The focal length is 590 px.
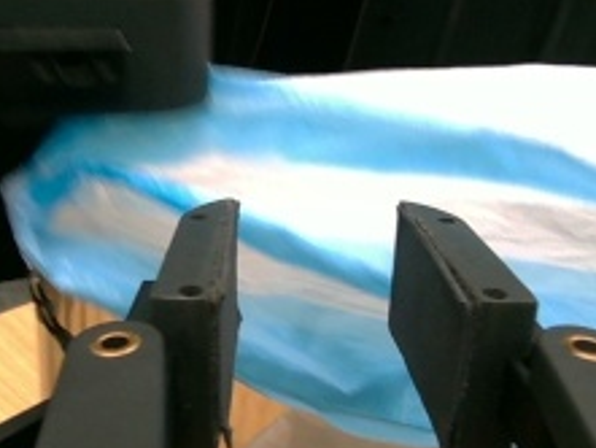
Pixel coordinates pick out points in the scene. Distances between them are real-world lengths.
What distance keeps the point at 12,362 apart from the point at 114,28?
43.9 centimetres

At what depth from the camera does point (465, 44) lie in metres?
1.54

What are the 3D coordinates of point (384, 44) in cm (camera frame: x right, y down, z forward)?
(22.2, -46.7, 152.4)

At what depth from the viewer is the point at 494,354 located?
0.239 feet

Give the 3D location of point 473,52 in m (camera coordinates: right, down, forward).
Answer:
(0.471, -0.464, 1.598)

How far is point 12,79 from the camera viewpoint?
0.318 feet

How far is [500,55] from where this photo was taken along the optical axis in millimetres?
1735

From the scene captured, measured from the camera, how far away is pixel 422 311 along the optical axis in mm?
87

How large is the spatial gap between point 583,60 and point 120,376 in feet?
6.90

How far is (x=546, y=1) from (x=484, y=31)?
0.39 m

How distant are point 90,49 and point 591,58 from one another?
205.9cm

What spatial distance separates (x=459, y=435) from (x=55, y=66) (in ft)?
0.29

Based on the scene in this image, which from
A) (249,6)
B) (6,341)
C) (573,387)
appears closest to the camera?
(573,387)

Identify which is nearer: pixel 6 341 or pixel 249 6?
pixel 6 341

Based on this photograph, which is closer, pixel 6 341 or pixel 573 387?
pixel 573 387

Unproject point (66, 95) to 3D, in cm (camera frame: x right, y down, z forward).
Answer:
(-4.2, -2.3, 10.4)

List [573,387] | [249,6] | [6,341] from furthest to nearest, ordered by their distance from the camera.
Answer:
[249,6] > [6,341] > [573,387]

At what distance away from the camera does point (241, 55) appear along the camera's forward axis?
1.51 m

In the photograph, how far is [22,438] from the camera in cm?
6.2

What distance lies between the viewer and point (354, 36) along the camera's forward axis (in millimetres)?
1377

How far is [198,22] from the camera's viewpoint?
0.11 meters
